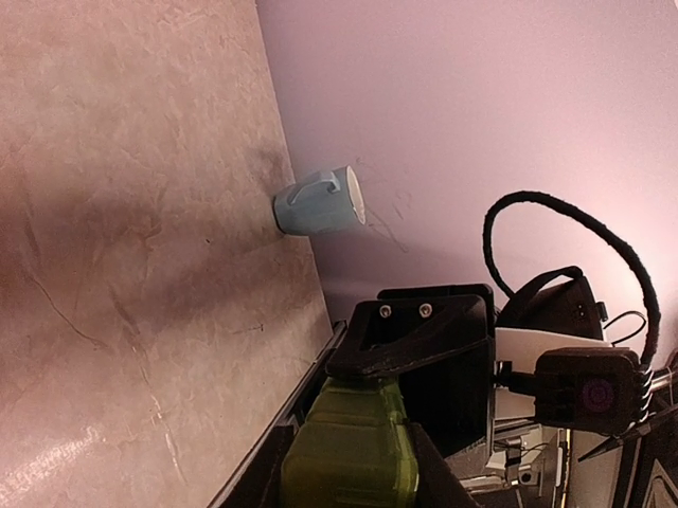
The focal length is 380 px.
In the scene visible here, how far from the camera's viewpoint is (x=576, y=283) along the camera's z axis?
218 millimetres

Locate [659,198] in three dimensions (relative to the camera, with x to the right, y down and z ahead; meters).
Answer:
(0.635, -0.112, 0.549)

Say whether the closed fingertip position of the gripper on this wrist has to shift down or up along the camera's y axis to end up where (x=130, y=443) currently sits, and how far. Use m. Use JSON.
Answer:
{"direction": "down", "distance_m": 0.069}

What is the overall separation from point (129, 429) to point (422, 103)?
65.2cm

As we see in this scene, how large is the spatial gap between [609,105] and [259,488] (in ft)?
2.61

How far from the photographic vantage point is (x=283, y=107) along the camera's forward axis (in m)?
0.69

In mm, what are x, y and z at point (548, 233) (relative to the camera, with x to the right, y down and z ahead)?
(384, -40, 619)

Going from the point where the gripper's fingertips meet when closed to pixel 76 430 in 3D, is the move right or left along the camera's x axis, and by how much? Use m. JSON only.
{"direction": "left", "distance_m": 0.147}

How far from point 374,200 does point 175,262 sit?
45.8 centimetres

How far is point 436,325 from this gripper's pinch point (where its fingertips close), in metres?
0.07

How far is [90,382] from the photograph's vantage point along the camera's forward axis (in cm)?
17.6

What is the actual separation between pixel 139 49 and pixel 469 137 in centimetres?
54.9

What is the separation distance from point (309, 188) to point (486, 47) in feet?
1.49

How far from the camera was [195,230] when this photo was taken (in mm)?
321

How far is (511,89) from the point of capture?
0.59 m

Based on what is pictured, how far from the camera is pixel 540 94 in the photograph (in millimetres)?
582

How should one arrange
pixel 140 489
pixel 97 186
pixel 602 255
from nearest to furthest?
pixel 140 489 < pixel 97 186 < pixel 602 255

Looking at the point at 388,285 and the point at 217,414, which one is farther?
the point at 388,285

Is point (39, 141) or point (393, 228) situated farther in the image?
point (393, 228)

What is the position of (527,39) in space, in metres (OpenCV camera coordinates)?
(0.355, -0.409, 0.570)

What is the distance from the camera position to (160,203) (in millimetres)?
278

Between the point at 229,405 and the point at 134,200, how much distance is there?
193mm

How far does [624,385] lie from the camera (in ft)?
0.36

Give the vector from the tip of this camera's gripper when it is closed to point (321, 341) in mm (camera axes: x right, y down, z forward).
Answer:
(-31, 86, 487)

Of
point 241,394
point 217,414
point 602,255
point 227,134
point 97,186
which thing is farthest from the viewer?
point 602,255

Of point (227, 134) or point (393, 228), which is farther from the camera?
point (393, 228)

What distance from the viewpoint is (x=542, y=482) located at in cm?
62.4
